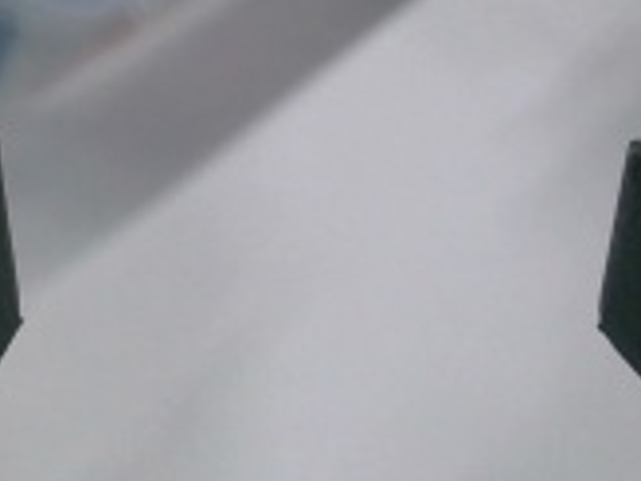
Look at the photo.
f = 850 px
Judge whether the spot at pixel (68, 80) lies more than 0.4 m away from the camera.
No.

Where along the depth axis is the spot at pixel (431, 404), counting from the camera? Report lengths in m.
0.199 m.

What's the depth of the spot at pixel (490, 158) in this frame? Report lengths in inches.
9.8 in.

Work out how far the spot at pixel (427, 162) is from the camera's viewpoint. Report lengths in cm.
23.9 cm.

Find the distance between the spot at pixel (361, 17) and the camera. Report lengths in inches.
10.2 in.

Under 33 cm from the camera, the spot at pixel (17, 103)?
Yes.

